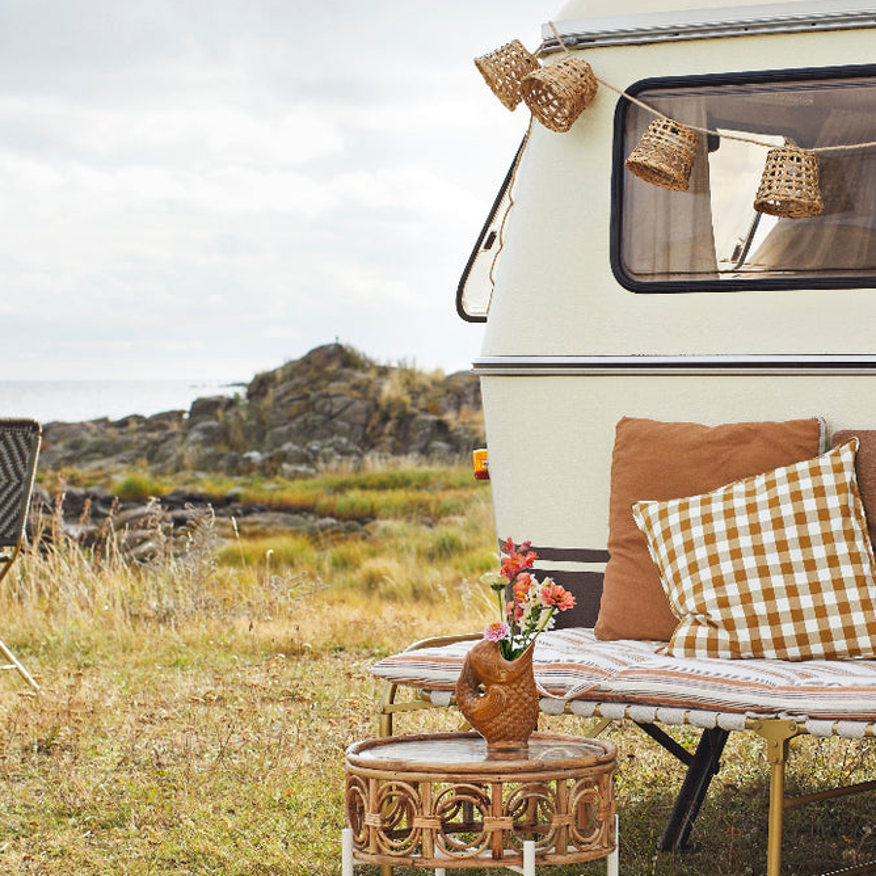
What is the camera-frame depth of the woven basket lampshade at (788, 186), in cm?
451.6
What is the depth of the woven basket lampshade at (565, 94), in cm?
477.3
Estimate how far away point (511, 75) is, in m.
4.816
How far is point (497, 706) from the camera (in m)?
3.705
